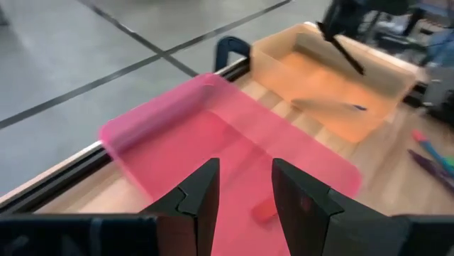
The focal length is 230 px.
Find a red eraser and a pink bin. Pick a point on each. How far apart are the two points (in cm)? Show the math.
Red eraser: at (264, 210), depth ≈ 27.5 cm
Pink bin: at (202, 123), depth ≈ 36.7 cm
Difference in the image plane ≈ 13.6 cm
Depth difference = 36.7 - 27.5 = 9.2 cm
Distance = √(difference in the image plane² + depth difference²) = √(13.6² + 9.2²) = 16.4 cm
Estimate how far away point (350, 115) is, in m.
0.35
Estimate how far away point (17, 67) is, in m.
1.83
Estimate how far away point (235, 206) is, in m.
0.28
